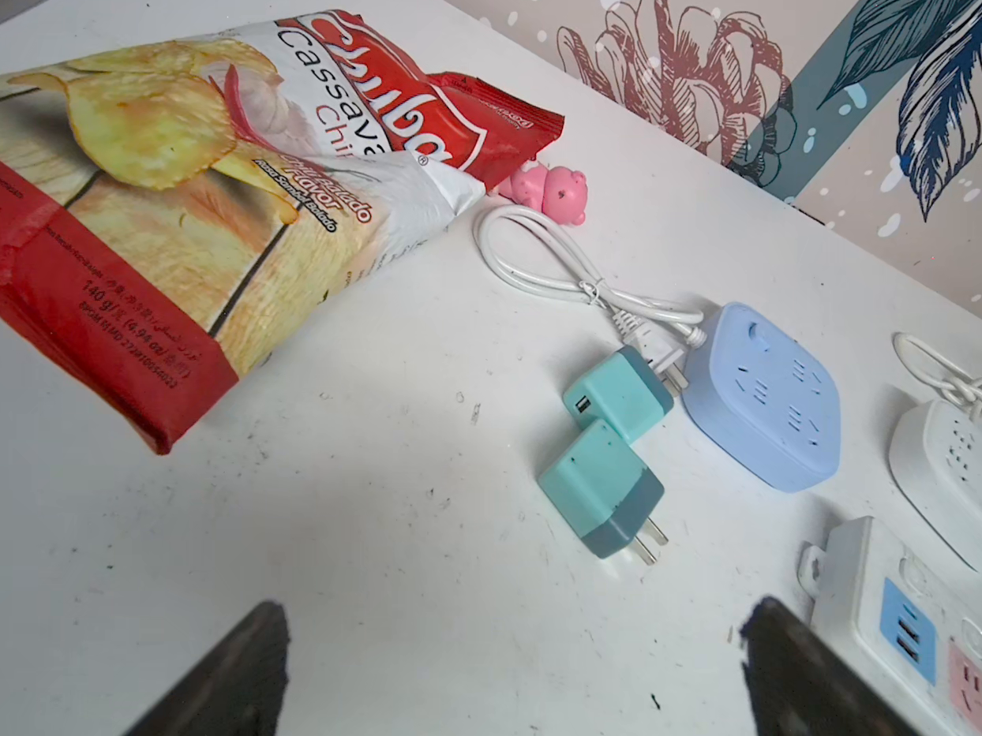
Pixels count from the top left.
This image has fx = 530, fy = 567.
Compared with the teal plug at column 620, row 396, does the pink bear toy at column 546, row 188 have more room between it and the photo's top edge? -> no
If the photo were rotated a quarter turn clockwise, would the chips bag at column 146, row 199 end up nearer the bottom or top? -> top
